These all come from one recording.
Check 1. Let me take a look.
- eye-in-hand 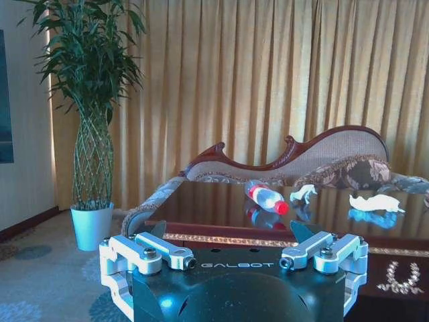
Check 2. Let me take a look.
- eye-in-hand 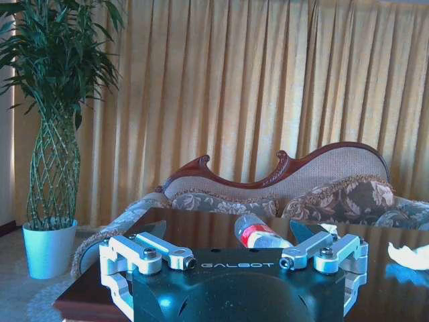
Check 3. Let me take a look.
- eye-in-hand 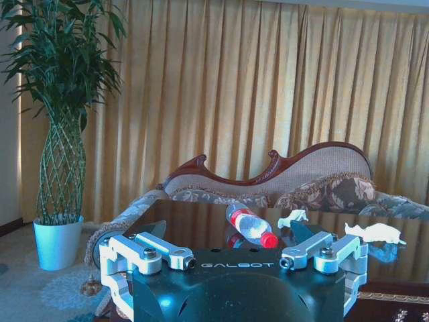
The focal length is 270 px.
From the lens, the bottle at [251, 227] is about 60 cm away.
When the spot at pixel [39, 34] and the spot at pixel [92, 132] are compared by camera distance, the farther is the spot at pixel [92, 132].
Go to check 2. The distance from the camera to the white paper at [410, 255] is 51 cm.
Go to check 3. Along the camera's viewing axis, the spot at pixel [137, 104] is 257 cm out.
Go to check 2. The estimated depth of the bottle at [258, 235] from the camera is 48 cm.
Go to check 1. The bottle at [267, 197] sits 71 cm from the camera.
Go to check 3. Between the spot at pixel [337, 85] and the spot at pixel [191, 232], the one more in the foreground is the spot at pixel [191, 232].
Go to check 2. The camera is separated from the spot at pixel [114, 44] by 238 cm.
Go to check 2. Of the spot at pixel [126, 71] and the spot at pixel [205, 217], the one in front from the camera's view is the spot at pixel [205, 217].
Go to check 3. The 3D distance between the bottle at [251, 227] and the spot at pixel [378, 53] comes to 278 cm.
